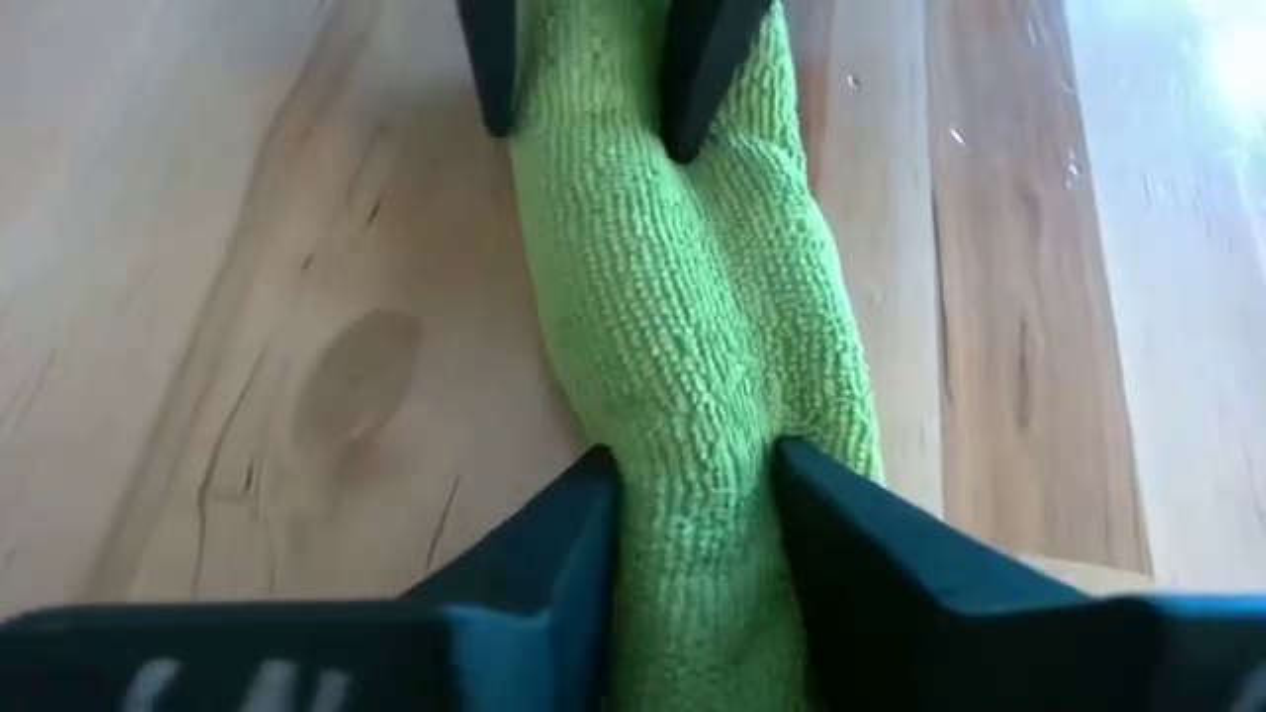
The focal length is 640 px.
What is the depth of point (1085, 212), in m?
0.145
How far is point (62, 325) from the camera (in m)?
0.101
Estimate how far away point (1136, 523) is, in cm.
12.1
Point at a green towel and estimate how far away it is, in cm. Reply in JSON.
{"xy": [701, 329], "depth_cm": 10.4}
